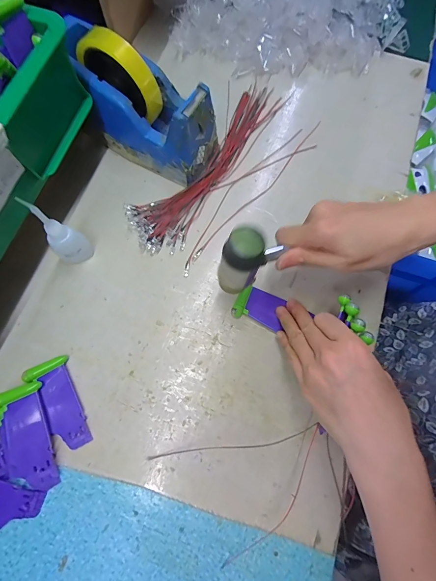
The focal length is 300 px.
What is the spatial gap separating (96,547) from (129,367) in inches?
6.10

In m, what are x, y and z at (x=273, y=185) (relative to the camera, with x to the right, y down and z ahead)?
(0.071, -0.134, 0.380)

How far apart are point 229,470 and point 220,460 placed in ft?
0.04

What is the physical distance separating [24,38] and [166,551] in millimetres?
463

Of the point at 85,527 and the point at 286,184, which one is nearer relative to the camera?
the point at 85,527

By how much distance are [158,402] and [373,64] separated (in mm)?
548

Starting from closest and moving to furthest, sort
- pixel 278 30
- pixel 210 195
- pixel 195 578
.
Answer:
pixel 195 578
pixel 210 195
pixel 278 30

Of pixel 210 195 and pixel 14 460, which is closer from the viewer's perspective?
pixel 14 460

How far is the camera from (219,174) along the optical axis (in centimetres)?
37.9

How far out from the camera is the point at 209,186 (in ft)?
1.23

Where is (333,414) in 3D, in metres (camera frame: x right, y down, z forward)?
(0.090, 0.097, 0.231)

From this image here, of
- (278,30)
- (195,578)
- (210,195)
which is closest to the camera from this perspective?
(195,578)

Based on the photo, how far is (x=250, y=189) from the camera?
0.38 meters

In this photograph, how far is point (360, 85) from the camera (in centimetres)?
42.6

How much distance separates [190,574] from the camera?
0.851 ft

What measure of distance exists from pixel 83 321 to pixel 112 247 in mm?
92

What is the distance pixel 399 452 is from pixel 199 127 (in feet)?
1.13

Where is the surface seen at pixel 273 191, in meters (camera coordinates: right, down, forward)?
(0.071, -0.126, 0.378)

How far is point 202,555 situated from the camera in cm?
26.3

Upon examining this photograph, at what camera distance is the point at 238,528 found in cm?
27.0

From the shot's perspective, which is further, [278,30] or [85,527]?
[278,30]

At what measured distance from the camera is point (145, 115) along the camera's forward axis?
32.8 centimetres

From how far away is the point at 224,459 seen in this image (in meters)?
0.29
